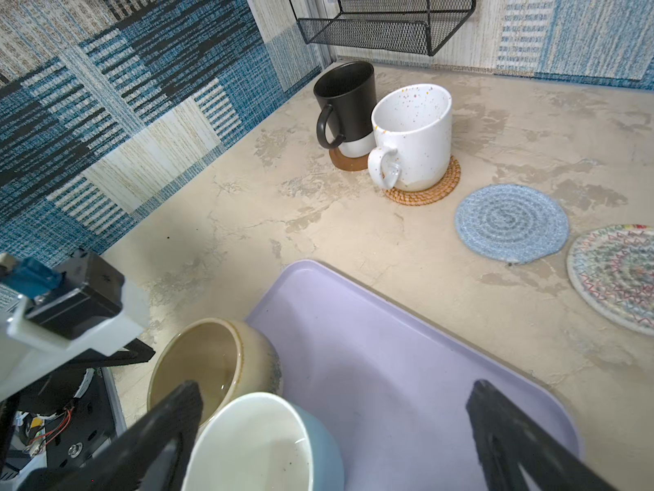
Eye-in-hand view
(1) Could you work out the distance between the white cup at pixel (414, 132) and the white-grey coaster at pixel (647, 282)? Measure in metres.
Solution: 0.238m
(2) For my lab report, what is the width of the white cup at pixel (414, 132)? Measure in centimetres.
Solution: 8.8cm
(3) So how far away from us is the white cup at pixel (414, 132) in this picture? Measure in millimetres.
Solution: 294mm
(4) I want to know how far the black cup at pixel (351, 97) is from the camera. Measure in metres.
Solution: 0.367m
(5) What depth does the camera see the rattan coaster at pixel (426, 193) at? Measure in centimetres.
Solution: 36.8cm
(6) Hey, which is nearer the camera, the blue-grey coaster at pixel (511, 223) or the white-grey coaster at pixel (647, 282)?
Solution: the white-grey coaster
